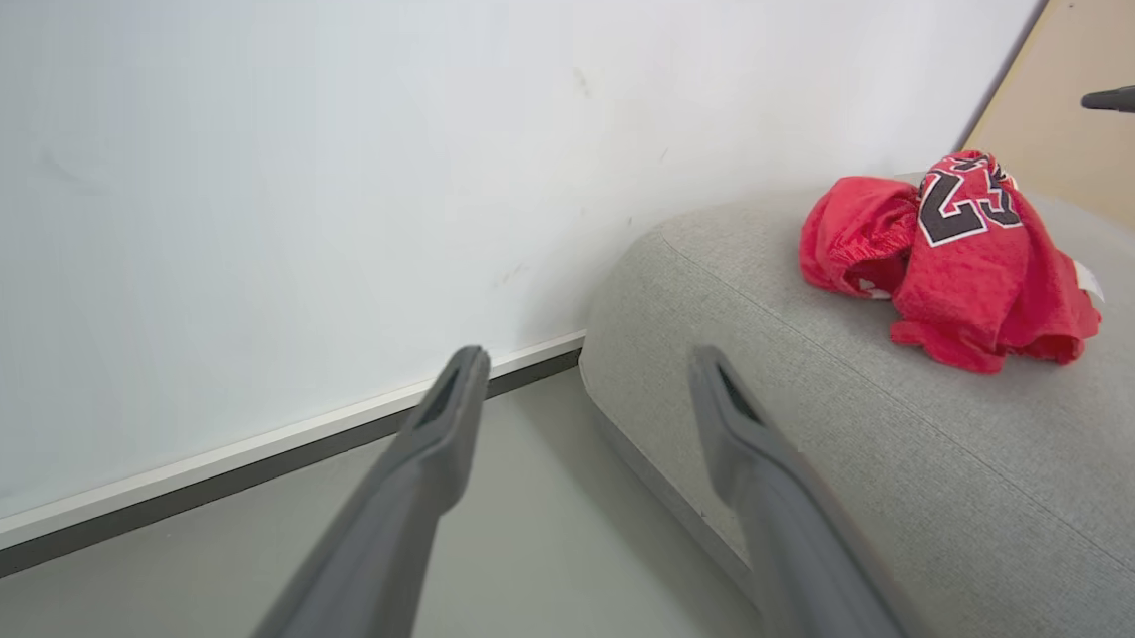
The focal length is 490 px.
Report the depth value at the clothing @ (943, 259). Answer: Around 36.1 centimeters
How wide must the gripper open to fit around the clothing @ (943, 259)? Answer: Around 15.2 centimeters
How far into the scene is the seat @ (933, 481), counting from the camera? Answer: Around 33.5 centimeters
